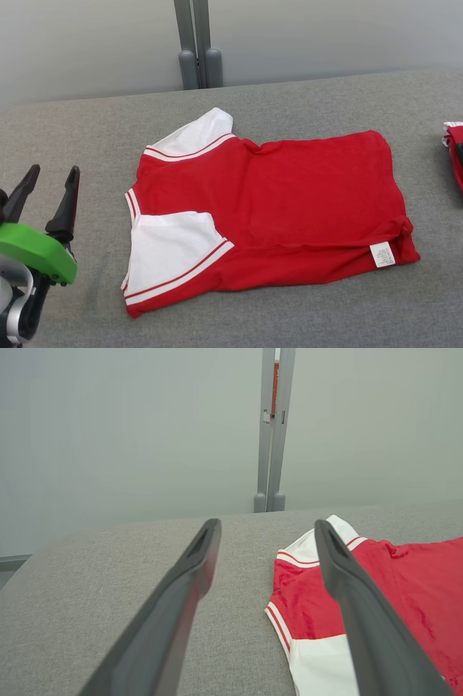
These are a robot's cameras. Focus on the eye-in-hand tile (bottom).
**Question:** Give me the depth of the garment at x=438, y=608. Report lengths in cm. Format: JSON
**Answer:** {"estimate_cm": 27.8}

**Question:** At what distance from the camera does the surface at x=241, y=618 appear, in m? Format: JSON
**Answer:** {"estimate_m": 0.291}

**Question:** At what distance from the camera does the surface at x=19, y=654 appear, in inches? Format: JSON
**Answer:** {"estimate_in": 11.1}

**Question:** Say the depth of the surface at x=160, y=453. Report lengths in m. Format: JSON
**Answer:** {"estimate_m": 0.684}

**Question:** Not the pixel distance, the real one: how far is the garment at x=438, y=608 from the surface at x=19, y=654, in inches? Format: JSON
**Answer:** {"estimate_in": 20.2}

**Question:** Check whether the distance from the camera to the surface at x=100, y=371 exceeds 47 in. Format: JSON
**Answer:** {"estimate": false}

